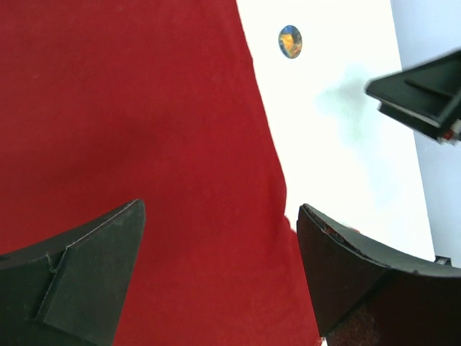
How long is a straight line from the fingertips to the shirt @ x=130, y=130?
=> 0.173 meters
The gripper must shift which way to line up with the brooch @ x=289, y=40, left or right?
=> right
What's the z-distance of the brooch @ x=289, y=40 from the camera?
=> 0.394 meters
